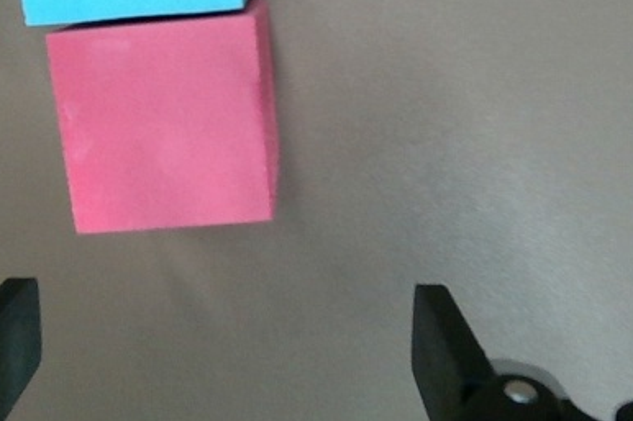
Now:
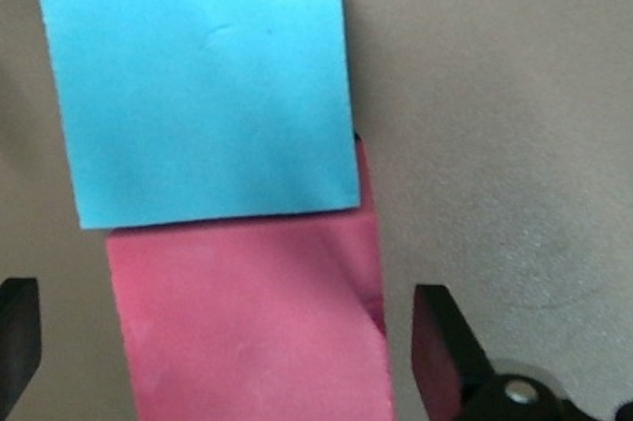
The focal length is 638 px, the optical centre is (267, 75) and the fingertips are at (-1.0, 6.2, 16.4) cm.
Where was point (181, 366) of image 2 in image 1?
[104, 140]
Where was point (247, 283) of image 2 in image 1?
[157, 72]
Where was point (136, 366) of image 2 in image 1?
[69, 141]
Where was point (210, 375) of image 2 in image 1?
[127, 148]
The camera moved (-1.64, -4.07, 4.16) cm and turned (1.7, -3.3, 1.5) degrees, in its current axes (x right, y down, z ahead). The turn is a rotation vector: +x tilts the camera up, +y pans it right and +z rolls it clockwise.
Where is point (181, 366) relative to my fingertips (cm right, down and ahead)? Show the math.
Same point in image 1: (104, 140)
Lens distortion: small
With the camera's turn undone = (104, 140) rotated by (-1.7, 3.3, -1.5) degrees = (144, 162)
Parallax in y = 162 - 366 = -204 px
Pixels from centre = 162 - 75 = 87 px
Depth = (focal length × move down - pixels from centre × move ahead) / parallax = (638 × (-4.07) - 87 × 4.16) / (-204) = (-2596.66 - 361.92) / (-204) = -2958.58 / (-204) = 14.5 cm
Right of the camera = (x - centre x) × depth / focal length = (181 - 267) × 14.5 / 638 = -2.0 cm
Down from the camera = (y - centre y) × depth / focal length = (366 - 75) × 14.5 / 638 = 6.6 cm
From the fingertips = (right, down, depth) - fingertips = (-2.0, 6.6, 14.5) - (-1.0, 6.2, 16.4) = (-1.0, 0.4, -1.9) cm
Between the fingers? yes
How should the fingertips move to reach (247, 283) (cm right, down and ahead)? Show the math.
Same point in image 1: (157, 72)
Lens distortion: small
With the camera's turn undone = (157, 72) rotated by (-1.7, 3.3, -1.5) degrees = (195, 93)
Parallax in y = 93 - 283 = -190 px
Pixels from centre = 93 - 75 = 18 px
Depth = (focal length × move down - pixels from centre × move ahead) / parallax = (638 × (-4.07) - 18 × 4.16) / (-190) = (-2596.66 - 74.88) / (-190) = -2671.54 / (-190) = 14.1 cm
Right of the camera = (x - centre x) × depth / focal length = (247 - 267) × 14.1 / 638 = -0.4 cm
Down from the camera = (y - centre y) × depth / focal length = (283 - 75) × 14.1 / 638 = 4.6 cm
From the fingertips = (right, down, depth) - fingertips = (-0.4, 4.6, 14.1) - (-1.0, 6.2, 16.4) = (0.6, -1.6, -2.3) cm
Between the fingers? maybe
